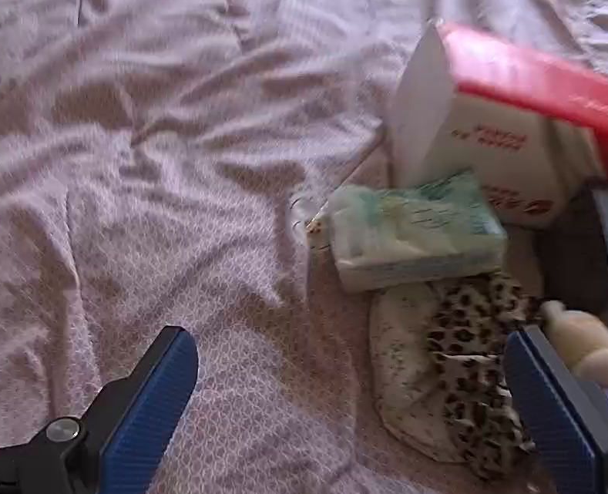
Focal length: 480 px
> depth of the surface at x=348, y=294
Approximately 22.0 centimetres.
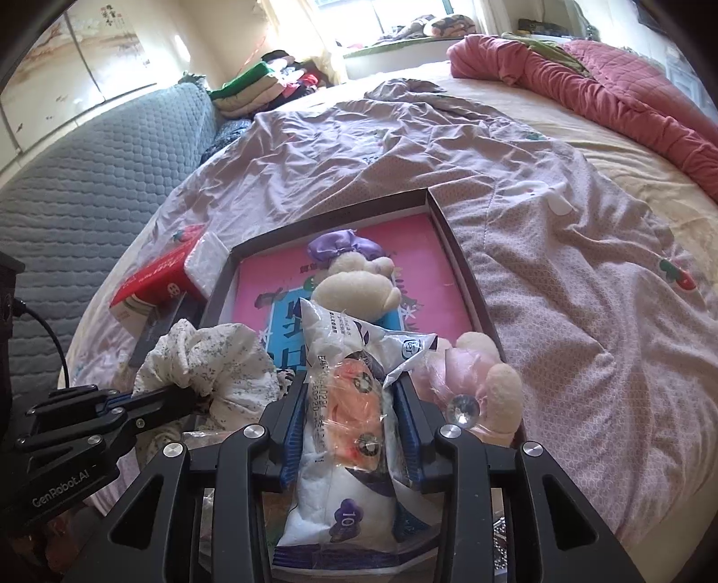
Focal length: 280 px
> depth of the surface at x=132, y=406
Approximately 9.6 centimetres.
